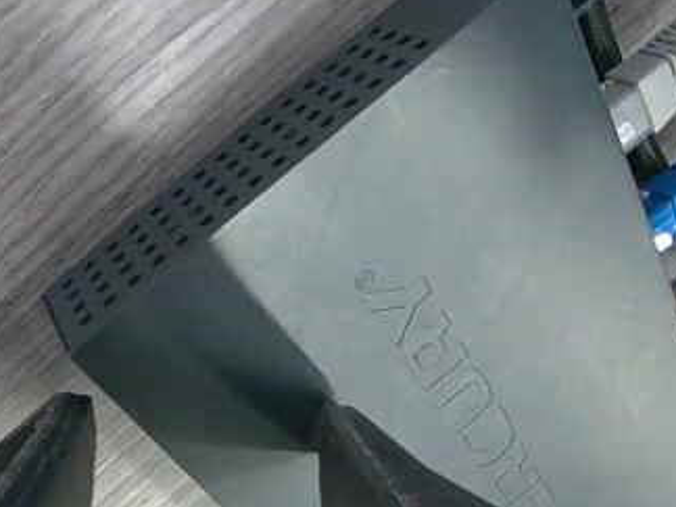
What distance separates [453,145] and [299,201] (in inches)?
1.12

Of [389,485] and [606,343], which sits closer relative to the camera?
[389,485]

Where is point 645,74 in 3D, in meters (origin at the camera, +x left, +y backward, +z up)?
(-0.057, -0.165, 0.033)

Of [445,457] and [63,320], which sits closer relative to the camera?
[63,320]

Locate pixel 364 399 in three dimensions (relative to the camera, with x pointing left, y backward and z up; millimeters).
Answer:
(-5, -153, -27)

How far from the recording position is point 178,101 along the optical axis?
141mm

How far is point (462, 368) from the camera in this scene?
0.16 m

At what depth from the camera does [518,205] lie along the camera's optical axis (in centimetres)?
15.2

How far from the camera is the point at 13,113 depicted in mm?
128

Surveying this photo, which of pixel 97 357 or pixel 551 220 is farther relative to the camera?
pixel 551 220

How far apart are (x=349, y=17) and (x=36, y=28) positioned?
0.06 meters

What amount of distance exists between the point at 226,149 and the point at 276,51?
19mm

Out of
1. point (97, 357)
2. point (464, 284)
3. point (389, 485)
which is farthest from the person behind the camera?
point (464, 284)

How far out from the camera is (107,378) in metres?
0.13

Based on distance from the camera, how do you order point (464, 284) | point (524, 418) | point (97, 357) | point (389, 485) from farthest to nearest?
1. point (524, 418)
2. point (464, 284)
3. point (97, 357)
4. point (389, 485)

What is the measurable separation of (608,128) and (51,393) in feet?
0.37

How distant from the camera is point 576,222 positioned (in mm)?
160

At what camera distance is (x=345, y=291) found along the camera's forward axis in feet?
0.46

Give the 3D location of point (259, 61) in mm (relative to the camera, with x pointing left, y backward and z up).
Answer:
(14, -146, 34)

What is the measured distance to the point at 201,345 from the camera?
13.3cm

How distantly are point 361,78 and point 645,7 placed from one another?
0.252ft

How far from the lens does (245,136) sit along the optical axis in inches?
5.71
